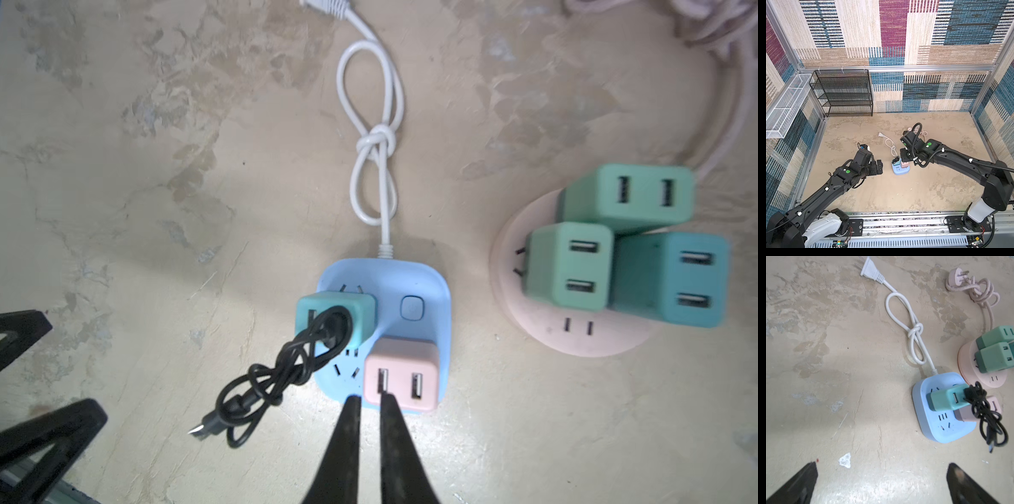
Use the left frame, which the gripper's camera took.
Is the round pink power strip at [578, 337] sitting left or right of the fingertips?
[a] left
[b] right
[b] right
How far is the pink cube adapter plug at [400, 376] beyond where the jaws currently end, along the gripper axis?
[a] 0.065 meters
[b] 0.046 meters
[b] 0.046 meters
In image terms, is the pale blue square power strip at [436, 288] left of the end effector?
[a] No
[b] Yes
[a] No
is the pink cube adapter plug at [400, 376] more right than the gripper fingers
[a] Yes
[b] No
[a] Yes
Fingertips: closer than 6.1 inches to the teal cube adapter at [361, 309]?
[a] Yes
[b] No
[a] Yes
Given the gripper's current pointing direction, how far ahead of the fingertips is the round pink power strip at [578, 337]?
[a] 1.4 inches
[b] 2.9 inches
[b] 2.9 inches
